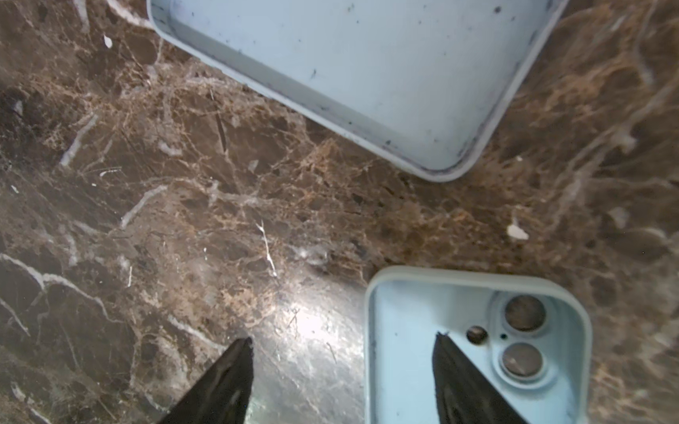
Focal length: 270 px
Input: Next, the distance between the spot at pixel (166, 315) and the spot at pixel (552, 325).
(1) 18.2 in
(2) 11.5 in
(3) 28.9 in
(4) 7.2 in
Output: 4
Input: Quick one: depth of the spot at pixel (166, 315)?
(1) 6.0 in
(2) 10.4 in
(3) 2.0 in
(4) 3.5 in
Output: 1
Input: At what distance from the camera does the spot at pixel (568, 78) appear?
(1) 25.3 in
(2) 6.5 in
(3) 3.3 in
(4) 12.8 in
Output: 3
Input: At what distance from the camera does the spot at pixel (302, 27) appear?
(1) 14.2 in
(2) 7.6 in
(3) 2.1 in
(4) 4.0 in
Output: 4
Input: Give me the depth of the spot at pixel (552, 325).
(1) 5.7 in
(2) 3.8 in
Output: 2
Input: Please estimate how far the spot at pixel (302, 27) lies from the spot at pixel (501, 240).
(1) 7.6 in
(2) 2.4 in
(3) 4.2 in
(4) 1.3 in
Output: 3
